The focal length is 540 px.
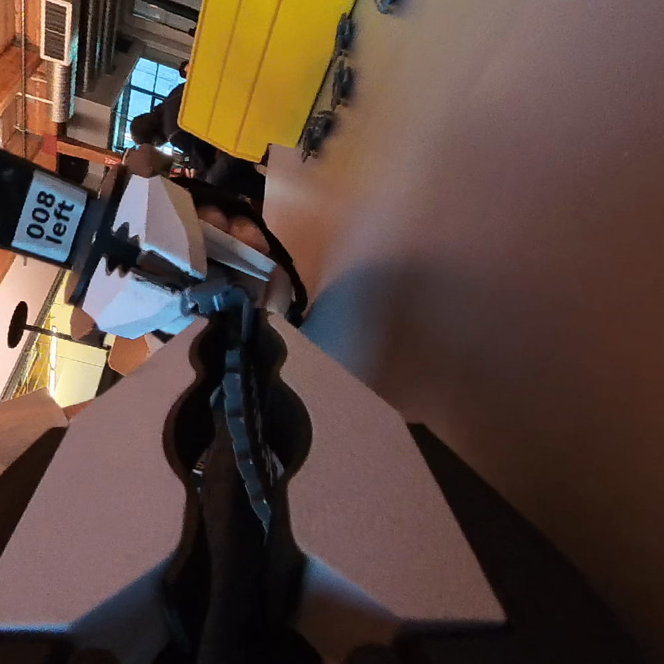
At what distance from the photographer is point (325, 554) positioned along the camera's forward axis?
0.232 feet

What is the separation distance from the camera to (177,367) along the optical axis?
105 mm

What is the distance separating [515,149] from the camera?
152mm

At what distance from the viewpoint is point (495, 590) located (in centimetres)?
7.0

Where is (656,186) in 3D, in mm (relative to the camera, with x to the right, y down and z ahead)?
(53, -24, 106)

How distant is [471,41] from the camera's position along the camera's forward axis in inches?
7.75

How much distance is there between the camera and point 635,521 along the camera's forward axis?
8.9 cm

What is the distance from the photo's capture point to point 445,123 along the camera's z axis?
0.652 ft

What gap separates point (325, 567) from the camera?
0.226 feet

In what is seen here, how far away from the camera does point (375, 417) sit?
9.9cm
